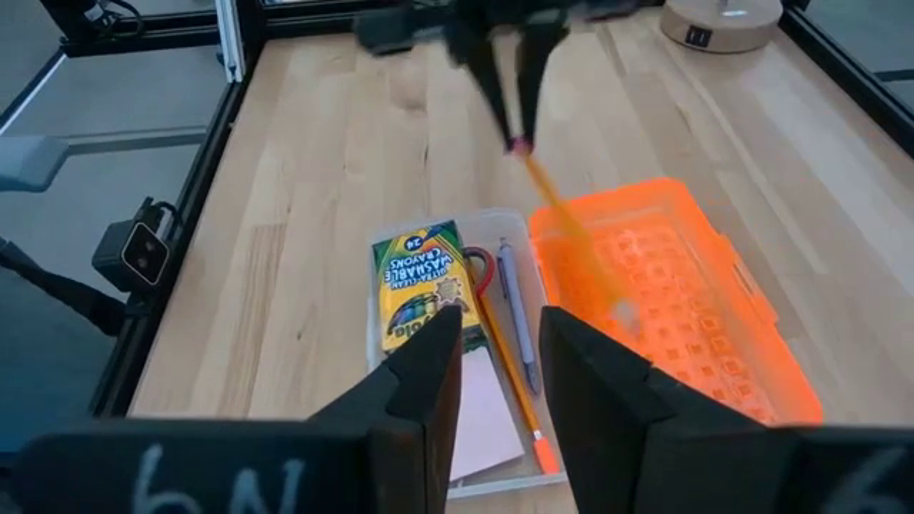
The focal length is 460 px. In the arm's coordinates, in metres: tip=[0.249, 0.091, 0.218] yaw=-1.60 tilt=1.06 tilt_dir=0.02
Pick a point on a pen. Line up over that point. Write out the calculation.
Pen: pixel (521, 334)
Going straight down, the gripper lands: below the image
Error right in the image: about 0.019 m
Error up in the image: about 0.125 m
Image right, in the arm's axes = (cos(yaw), sin(yaw)) = (cos(-1.60), sin(-1.60)) = (-0.029, -1.000)
Image up, in the arm's axes = (-sin(yaw), cos(yaw)) = (1.000, -0.029)
Move = error right * image right + error up * image up = 0.019 * (-0.029, -1.000) + 0.125 * (1.000, -0.029) = (0.124, -0.023) m
Goal = tip + move = (0.249, 0.091) + (0.124, -0.023) = (0.373, 0.068) m
Length of the move = sqrt(0.124^2 + (-0.023)^2) = 0.126 m
Lined up to begin with (within 0.02 m)? 0.126 >= 0.02, so no
